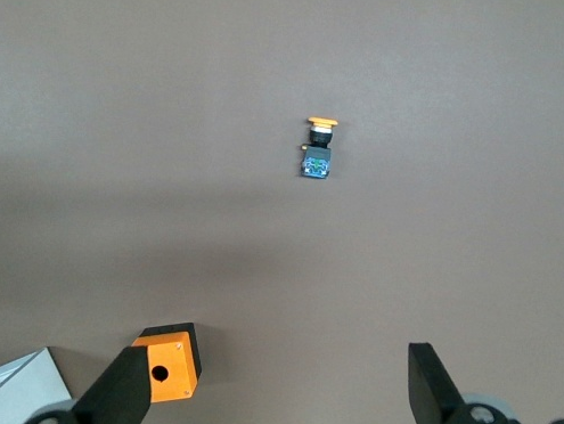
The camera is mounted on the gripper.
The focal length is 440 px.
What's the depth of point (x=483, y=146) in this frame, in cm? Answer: Approx. 58.2 cm.
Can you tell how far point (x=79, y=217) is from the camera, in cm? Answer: Approx. 62.2 cm.
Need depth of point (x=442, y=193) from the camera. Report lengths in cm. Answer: Approx. 59.5 cm.
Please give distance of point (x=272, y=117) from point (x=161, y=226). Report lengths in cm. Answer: Approx. 21.4 cm.
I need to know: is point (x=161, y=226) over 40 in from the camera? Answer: No.
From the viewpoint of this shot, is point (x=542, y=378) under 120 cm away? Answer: Yes.
